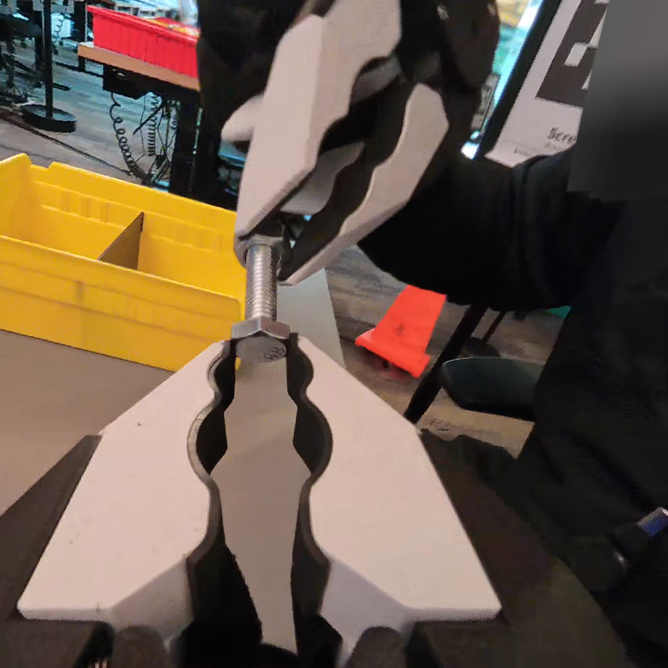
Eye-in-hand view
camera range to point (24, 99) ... 136 inches.
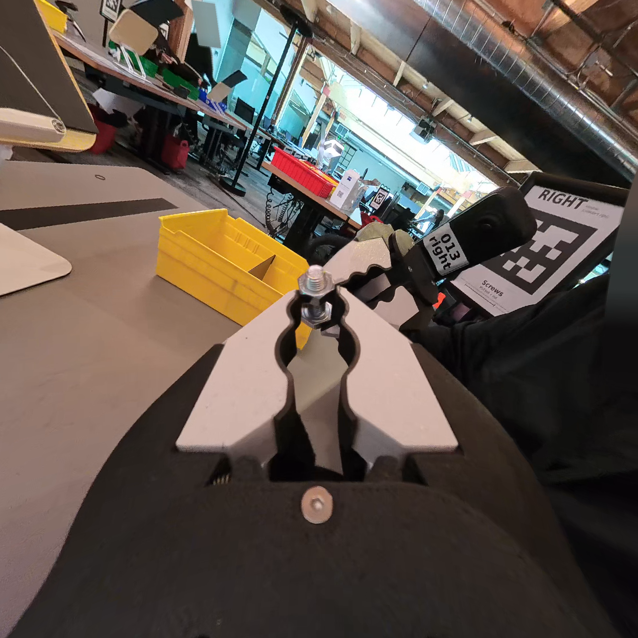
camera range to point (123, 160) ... 100 inches.
